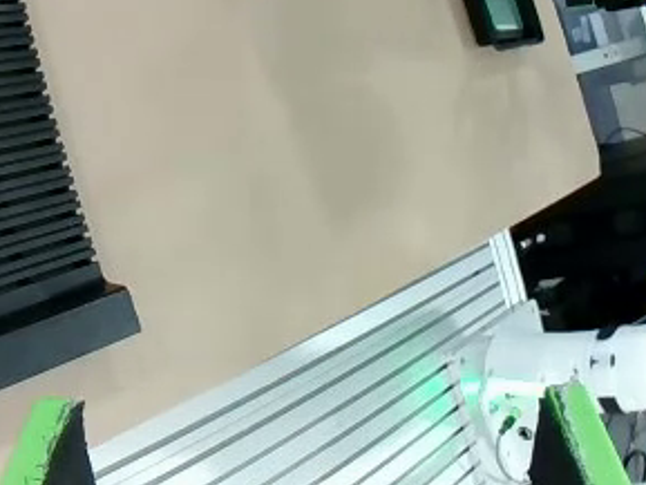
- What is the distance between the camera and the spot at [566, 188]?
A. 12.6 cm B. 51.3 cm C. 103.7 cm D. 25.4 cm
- C
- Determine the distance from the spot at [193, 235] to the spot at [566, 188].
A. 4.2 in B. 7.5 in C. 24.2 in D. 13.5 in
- C
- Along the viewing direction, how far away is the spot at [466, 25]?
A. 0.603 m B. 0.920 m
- B
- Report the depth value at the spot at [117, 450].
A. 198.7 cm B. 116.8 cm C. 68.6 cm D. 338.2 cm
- C
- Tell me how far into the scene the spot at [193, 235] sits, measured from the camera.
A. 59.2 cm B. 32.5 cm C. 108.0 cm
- A
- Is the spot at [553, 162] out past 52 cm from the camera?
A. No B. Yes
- B
